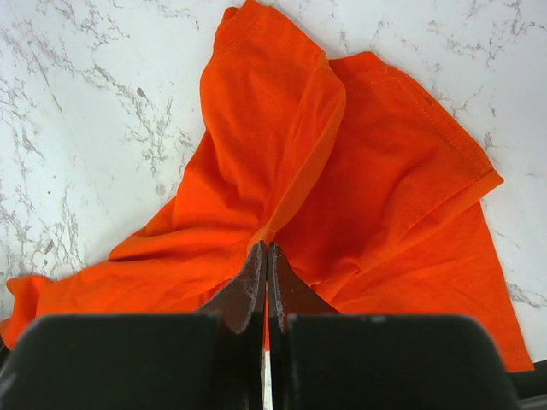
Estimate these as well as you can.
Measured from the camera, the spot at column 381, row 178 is 27.2 cm away.
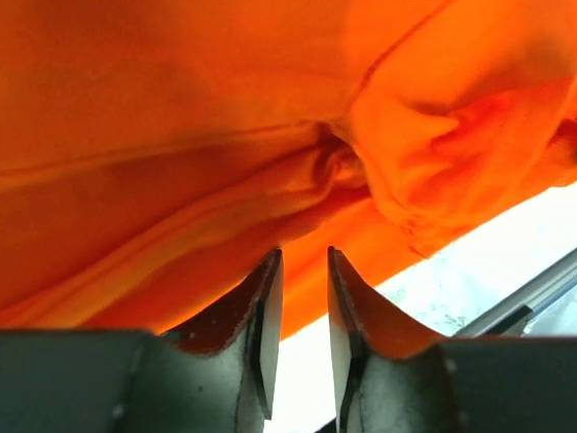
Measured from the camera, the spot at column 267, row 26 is 10.3 cm away.
